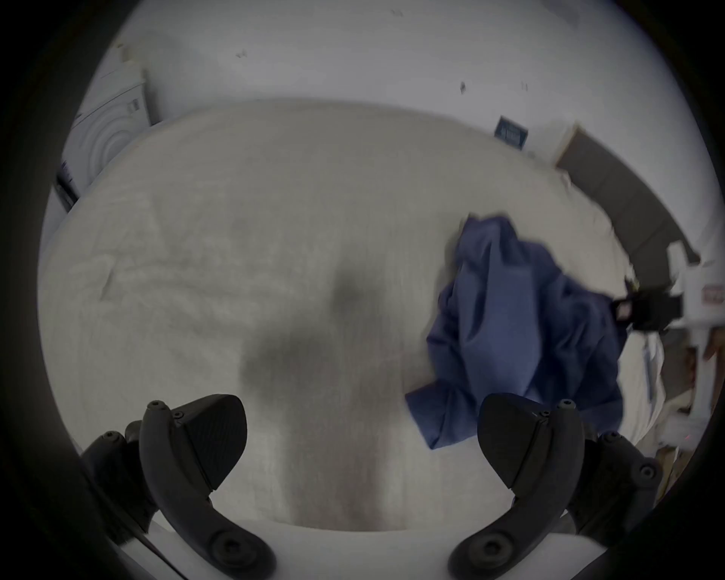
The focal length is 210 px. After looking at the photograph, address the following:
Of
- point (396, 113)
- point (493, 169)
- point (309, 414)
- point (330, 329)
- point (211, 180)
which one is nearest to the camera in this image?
point (309, 414)

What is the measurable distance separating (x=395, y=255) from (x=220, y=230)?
0.618 feet

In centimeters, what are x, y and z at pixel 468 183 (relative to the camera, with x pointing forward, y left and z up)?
(30.4, -17.8, 18.1)

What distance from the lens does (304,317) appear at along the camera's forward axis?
165 millimetres

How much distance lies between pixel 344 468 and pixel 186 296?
0.195 m

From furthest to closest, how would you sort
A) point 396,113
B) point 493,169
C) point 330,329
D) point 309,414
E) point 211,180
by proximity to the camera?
point 396,113, point 493,169, point 211,180, point 330,329, point 309,414

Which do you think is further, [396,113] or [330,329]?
[396,113]

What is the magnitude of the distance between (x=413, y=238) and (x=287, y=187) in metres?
0.163

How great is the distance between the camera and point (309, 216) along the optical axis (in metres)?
0.215

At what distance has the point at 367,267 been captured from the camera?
0.640 ft

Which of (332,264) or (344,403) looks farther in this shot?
(332,264)

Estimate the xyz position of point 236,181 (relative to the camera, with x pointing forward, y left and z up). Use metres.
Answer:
(0.232, 0.169, 0.147)

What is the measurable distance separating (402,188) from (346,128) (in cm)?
22.7

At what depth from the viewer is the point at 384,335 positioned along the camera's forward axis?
16.8cm

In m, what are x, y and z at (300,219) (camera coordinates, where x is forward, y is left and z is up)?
(0.211, 0.066, 0.075)

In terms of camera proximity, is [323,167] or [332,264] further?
[323,167]

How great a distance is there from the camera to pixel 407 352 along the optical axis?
0.164m

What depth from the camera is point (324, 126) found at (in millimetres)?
348

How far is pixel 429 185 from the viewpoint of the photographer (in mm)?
278

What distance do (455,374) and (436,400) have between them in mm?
25

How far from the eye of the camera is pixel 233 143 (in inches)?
11.39

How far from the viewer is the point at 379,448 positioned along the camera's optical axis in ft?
0.414

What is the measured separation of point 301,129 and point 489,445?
49.4 cm
